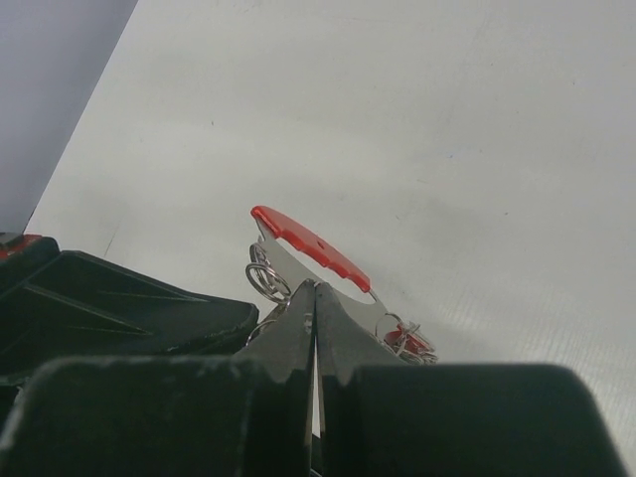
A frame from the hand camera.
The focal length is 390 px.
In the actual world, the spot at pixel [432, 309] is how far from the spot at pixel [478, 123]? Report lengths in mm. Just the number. 186
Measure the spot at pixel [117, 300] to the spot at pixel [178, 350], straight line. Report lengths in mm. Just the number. 34
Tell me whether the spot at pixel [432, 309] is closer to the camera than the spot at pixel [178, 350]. No.
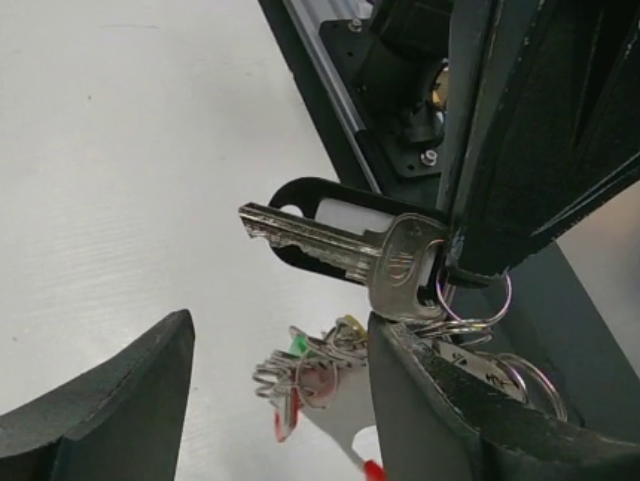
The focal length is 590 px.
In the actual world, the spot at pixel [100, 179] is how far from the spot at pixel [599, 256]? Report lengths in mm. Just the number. 414
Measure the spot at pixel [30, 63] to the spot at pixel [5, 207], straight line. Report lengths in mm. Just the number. 146
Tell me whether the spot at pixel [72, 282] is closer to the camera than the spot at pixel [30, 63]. Yes.
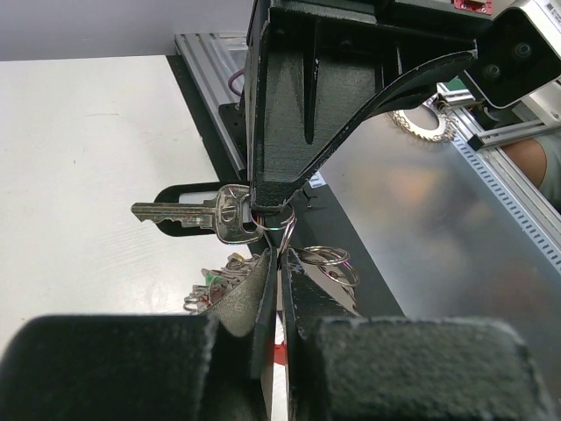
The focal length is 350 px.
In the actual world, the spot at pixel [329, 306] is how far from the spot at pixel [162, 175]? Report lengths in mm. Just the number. 457
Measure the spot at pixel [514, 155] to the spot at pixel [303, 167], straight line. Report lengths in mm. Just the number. 811
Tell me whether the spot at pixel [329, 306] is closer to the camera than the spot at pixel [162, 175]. Yes.
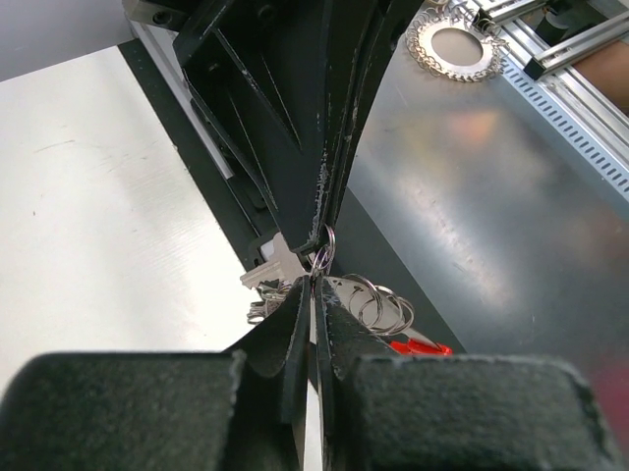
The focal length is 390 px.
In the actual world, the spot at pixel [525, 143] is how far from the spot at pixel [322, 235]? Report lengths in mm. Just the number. 537
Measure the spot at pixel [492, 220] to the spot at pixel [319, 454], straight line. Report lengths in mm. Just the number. 489
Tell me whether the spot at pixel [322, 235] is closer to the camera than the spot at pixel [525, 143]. Yes.
